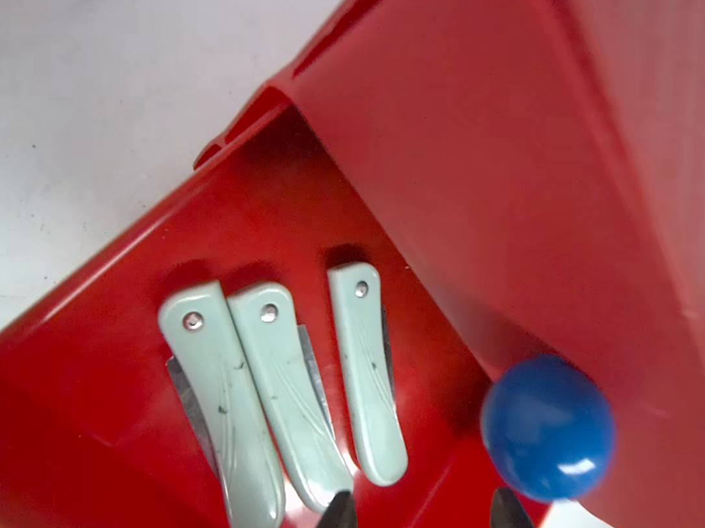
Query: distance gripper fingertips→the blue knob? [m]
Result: 0.035 m
